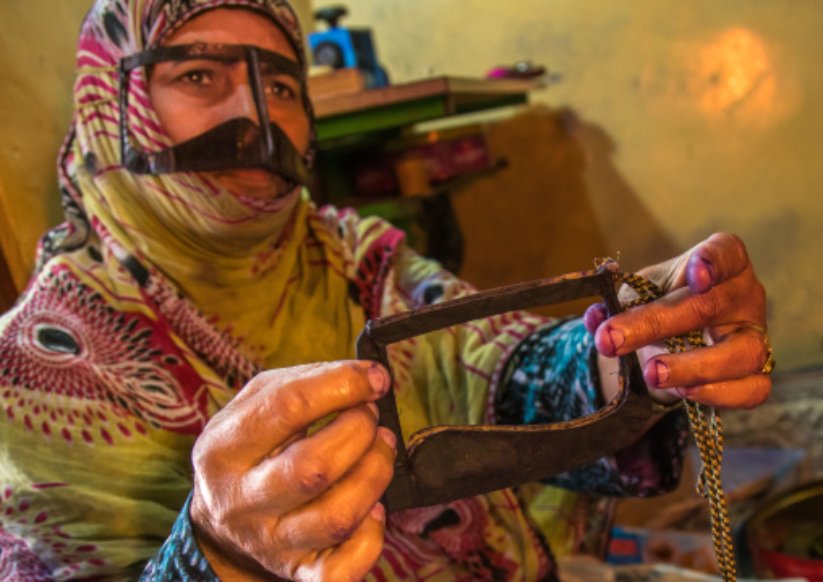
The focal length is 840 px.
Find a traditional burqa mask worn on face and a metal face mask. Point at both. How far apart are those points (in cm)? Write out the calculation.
Traditional burqa mask worn on face: at (232, 130), depth ≈ 66.5 cm
Metal face mask: at (503, 445), depth ≈ 50.6 cm
Offset across the image ≈ 29.7 cm
Depth offset = 66.5 - 50.6 = 15.9 cm
Distance = sqrt(offset across the image^2 + depth offset^2) = sqrt(29.7^2 + 15.9^2) = 33.7 cm
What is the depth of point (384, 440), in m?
0.47
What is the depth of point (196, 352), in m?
0.69
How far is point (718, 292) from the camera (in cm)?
51.0
